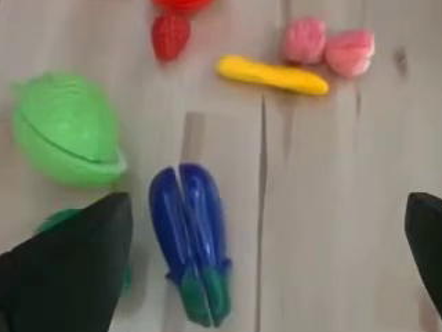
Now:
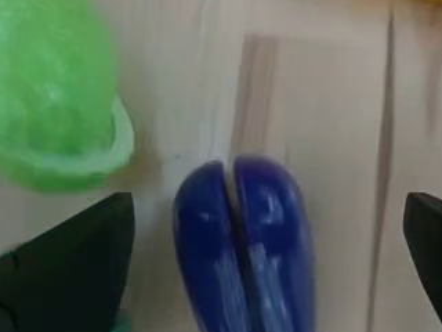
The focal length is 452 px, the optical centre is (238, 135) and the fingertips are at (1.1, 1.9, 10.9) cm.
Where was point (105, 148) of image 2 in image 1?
[114, 164]
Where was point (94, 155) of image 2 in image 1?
[109, 165]
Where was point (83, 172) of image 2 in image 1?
[104, 172]
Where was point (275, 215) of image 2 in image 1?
[200, 189]
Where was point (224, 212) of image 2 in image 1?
[175, 188]
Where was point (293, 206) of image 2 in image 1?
[211, 189]
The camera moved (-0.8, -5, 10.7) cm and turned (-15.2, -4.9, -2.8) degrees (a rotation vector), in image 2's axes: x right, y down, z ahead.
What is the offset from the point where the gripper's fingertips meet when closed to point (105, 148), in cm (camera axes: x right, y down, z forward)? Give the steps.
Match in image 1: (114, 164)
Lens distortion: small
Without the rotation = (114, 164) rotated by (15.2, 4.9, 2.8) degrees = (155, 38)
Shift in y = 38 − 148 = -110 px
Pixels from centre = 38 − 135 = -97 px
Depth = (focal length × move down − pixels from centre × move ahead) / shift = (452 × (-5) − (-97) × 10.7) / (-110) = (-2260 − (-1037.9)) / (-110) = -1222.1 / (-110) = 11.1 cm
Right of the camera = (x − centre x) × depth / focal length = (105 − 238) × 11.1 / 452 = -3.3 cm
Down from the camera = (y − centre y) × depth / focal length = (148 − 135) × 11.1 / 452 = 0.3 cm
From the fingertips = (right, down, depth) − fingertips = (-3.3, 0.3, 11.1) − (1.1, 1.9, 10.9) = (-4.4, -1.6, 0.2) cm
Would the fingertips close on that exact spot? maybe
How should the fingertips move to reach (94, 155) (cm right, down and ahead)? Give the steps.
Match in image 1: (109, 165)
Lens distortion: small
Without the rotation = (109, 165) rotated by (15.2, 4.9, 2.8) degrees = (150, 39)
Shift in y = 39 − 155 = -116 px
Pixels from centre = 39 − 135 = -96 px
Depth = (focal length × move down − pixels from centre × move ahead) / shift = (452 × (-5) − (-96) × 10.7) / (-116) = (-2260 − (-1027.2)) / (-116) = -1232.8 / (-116) = 10.6 cm
Right of the camera = (x − centre x) × depth / focal length = (94 − 238) × 10.6 / 452 = -3.4 cm
Down from the camera = (y − centre y) × depth / focal length = (155 − 135) × 10.6 / 452 = 0.5 cm
From the fingertips = (right, down, depth) − fingertips = (-3.4, 0.5, 10.6) − (1.1, 1.9, 10.9) = (-4.5, -1.4, -0.3) cm
Would the fingertips close on that exact spot? maybe
